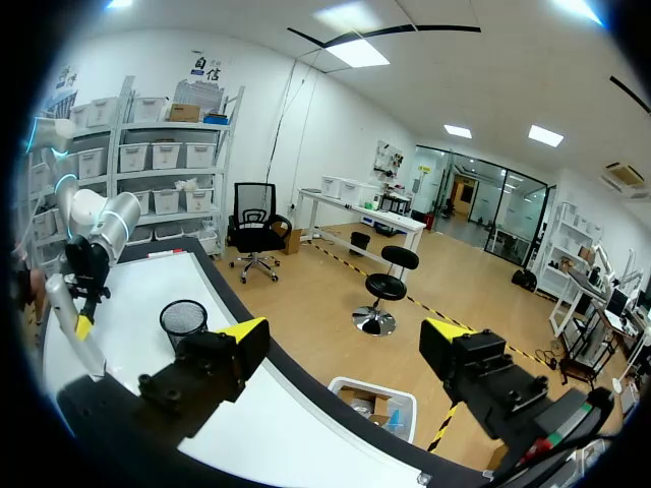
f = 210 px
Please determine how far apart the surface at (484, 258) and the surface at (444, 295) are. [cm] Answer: 272.6 cm
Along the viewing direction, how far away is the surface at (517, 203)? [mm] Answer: 4280 mm
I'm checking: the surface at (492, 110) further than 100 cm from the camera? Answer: yes
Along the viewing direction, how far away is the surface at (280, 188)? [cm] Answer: 277.7 cm
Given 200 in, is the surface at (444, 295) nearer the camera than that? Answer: yes
